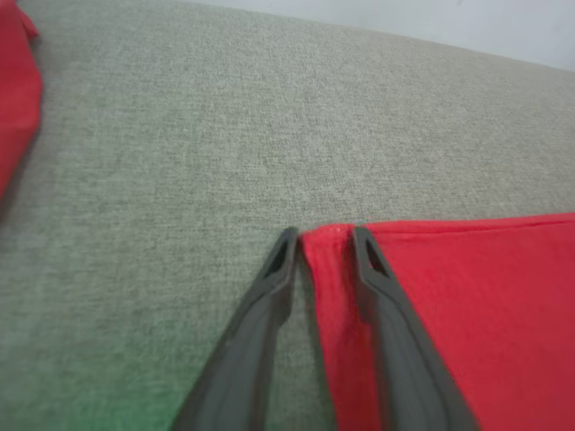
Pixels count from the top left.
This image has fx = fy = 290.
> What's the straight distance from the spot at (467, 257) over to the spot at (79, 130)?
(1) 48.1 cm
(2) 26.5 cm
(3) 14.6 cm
3
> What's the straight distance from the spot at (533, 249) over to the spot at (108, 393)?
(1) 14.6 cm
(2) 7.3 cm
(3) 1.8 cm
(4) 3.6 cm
1
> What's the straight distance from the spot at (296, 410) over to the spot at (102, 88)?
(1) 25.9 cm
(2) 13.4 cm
2
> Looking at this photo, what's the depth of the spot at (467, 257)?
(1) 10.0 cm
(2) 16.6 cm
1
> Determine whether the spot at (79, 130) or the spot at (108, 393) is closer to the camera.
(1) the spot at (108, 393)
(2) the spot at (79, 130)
1
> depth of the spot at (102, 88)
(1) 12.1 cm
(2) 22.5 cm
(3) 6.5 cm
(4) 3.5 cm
1
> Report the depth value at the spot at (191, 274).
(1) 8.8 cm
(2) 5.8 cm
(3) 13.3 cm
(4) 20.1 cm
1
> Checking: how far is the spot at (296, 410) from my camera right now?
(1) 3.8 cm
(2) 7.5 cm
2
